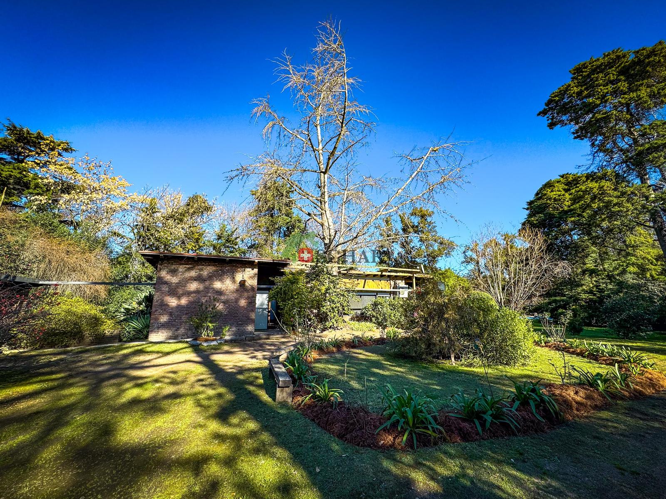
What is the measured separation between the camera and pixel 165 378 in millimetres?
5352

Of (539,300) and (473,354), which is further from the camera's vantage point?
(539,300)

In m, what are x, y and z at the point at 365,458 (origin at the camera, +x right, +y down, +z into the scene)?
(0.33, 2.14, 2.70)

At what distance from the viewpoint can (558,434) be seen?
315 cm

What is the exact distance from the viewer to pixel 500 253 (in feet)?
41.2

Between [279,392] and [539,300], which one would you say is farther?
[539,300]

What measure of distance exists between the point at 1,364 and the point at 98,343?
3.24m

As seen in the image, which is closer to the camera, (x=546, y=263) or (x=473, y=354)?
(x=473, y=354)

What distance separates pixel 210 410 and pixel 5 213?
14499 millimetres

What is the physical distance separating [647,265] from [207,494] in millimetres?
26324

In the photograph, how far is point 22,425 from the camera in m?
3.43

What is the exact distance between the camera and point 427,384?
4879 millimetres

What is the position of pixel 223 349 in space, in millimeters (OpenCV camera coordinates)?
(-3459, 3183, 8375)

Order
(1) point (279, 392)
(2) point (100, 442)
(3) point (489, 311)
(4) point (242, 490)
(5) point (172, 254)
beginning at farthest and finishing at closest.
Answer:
(5) point (172, 254) > (3) point (489, 311) > (1) point (279, 392) > (2) point (100, 442) > (4) point (242, 490)

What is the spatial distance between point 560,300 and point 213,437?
21.2 metres

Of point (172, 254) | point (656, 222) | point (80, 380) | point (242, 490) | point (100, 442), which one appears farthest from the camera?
point (656, 222)

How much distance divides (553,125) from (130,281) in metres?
29.0

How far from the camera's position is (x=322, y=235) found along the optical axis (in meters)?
11.6

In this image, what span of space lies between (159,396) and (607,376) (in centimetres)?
758

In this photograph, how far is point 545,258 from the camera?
46.6 ft

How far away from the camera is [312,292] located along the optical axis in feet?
27.0

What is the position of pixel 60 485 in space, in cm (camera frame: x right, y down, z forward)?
(-241, 209, 234)

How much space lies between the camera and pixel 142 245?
17672 millimetres
